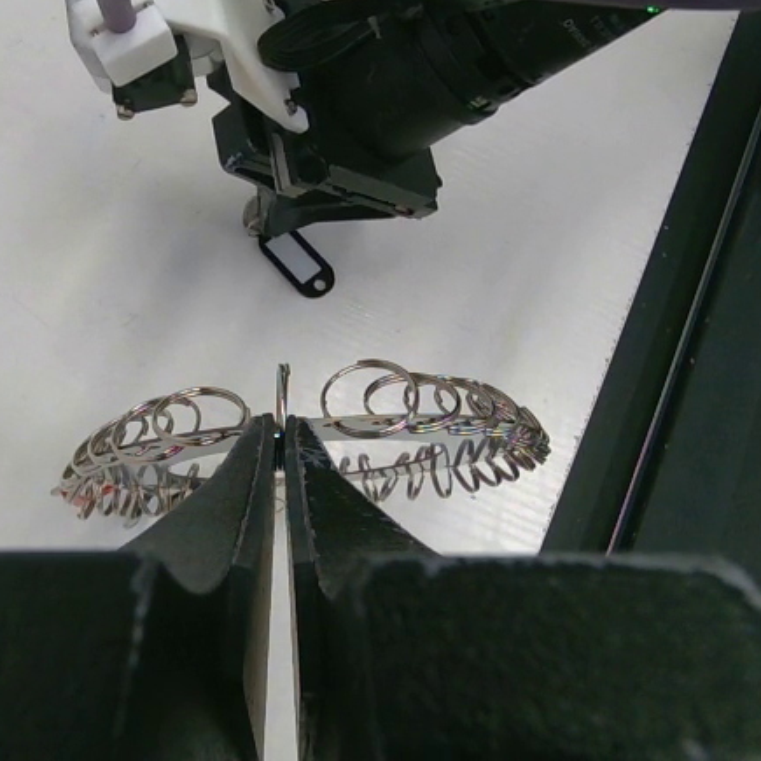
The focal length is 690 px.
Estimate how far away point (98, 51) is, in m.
0.180
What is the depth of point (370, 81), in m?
0.224
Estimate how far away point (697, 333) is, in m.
0.356
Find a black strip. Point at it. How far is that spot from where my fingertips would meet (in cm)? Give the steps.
Where the fingertips would meet: pixel (279, 431), depth ≈ 14.9 cm
Black strip: pixel (588, 508), depth ≈ 32.9 cm
Ahead = object depth - fingertip depth = 32.9 - 14.9 = 18.0 cm
Right of the fingertips ≈ 14.7 cm
Down from the fingertips ≈ 5.8 cm
Distance = √(ahead² + right² + down²) = √(18.0² + 14.7² + 5.8²) = 24.0 cm
